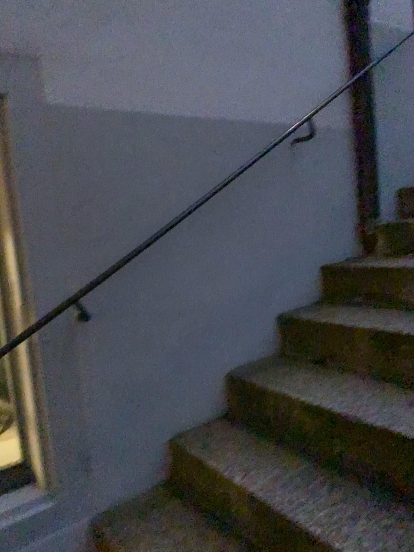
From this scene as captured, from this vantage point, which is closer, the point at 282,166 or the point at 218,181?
the point at 218,181

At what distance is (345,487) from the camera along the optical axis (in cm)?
133

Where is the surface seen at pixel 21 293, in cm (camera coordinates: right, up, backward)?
(-58, -7, -146)

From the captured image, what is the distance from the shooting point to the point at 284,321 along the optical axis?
2.05 metres

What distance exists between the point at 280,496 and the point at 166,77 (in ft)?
4.92

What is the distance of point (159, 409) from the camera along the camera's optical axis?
5.74ft

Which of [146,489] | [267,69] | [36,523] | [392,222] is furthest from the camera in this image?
[392,222]

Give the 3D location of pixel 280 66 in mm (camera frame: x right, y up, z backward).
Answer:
(345, 943, -2133)

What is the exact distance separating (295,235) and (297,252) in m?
0.08

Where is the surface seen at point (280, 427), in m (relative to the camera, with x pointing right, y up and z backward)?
(0.26, -0.55, -1.62)

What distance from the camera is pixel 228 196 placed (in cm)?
196

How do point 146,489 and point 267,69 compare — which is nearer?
point 146,489

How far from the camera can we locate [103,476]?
1.61 m

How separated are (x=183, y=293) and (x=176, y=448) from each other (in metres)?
0.57

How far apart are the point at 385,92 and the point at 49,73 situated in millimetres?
1837

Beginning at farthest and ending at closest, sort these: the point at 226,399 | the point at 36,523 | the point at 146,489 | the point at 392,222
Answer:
the point at 392,222
the point at 226,399
the point at 146,489
the point at 36,523

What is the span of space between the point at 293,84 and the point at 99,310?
1.43 metres

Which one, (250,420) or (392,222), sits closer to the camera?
(250,420)

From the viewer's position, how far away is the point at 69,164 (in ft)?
4.99

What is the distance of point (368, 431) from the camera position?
131 centimetres

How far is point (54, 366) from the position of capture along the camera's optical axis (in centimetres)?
150

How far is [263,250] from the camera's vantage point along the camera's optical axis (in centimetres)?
208

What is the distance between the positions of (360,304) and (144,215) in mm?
1052
